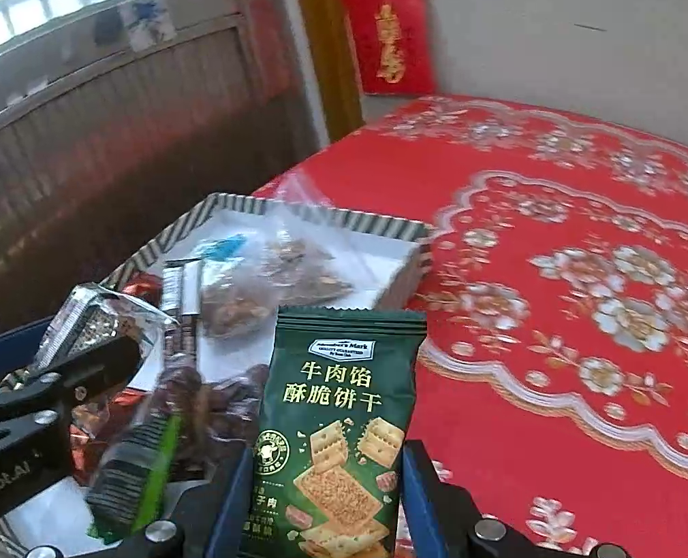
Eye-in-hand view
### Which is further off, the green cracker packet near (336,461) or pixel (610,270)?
Pixel (610,270)

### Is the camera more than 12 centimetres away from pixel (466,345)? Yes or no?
Yes

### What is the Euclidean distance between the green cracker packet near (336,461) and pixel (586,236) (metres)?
Approx. 0.310 metres

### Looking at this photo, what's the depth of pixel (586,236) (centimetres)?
Approx. 31.6 centimetres

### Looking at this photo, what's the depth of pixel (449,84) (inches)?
Approx. 27.4 inches

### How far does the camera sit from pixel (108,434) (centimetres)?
Approx. 21.6 centimetres

